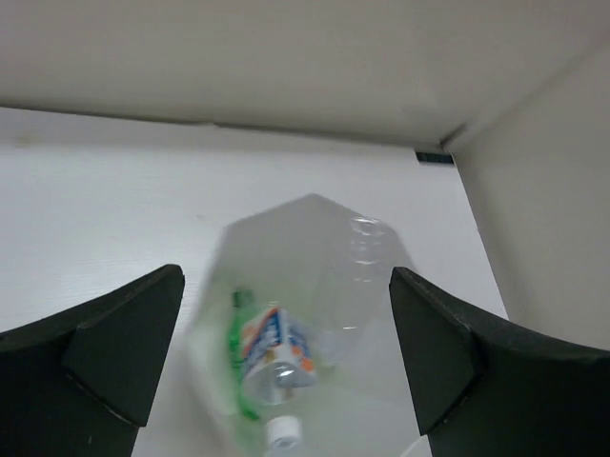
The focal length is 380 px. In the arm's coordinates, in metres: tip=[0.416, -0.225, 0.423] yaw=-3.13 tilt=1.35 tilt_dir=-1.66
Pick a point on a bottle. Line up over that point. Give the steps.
Bottle: pixel (272, 362)
Going straight down, the gripper lands at: (168, 366)
Error right in the image ~ 0.076 m
Error up in the image ~ -0.008 m
Image right, in the arm's axes = (cos(yaw), sin(yaw)) = (cos(-3.13), sin(-3.13)) = (-1.000, -0.012)
Image up, in the arm's axes = (-sin(yaw), cos(yaw)) = (0.012, -1.000)
Move = error right * image right + error up * image up = 0.076 * (-1.000, -0.012) + (-0.008) * (0.012, -1.000) = (-0.076, 0.007) m
New position = tip + move = (0.416, -0.225) + (-0.076, 0.007) = (0.340, -0.218) m
Distance to move = sqrt((-0.076)**2 + 0.007**2) = 0.076 m
Lined up before the move (within 0.02 m)? 0.076 >= 0.02, so no
